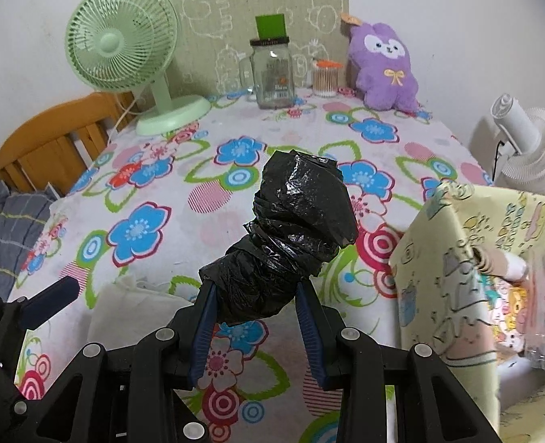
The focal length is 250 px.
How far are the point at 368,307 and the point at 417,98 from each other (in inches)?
24.00

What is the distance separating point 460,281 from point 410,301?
0.059 metres

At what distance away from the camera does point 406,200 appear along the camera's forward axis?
250mm

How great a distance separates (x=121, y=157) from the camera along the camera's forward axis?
386mm

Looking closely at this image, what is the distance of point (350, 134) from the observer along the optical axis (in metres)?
0.355

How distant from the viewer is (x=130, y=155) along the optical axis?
0.388 metres

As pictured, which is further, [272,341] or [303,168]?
[272,341]

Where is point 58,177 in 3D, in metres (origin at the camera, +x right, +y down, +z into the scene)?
(-0.804, -0.171, 0.671)

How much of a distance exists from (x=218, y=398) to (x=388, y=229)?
0.683 feet

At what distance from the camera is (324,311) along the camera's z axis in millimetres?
93

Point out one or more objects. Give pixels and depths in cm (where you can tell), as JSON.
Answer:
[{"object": "white fan", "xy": [532, 149]}, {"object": "cloth", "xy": [125, 311], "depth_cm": 16.1}, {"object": "black plastic-bag roll", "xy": [291, 230], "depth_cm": 11.7}, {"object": "yellow patterned box", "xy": [501, 278]}]

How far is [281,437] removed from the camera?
116 mm

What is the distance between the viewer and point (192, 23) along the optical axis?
0.409 metres

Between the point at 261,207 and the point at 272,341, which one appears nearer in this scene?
the point at 261,207

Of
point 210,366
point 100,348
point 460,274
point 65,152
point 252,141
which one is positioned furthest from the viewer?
point 65,152

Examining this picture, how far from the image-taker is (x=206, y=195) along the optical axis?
28.2 centimetres

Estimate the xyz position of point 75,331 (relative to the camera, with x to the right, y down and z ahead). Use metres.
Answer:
(-0.191, 0.108, 0.168)

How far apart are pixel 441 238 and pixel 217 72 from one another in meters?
0.582
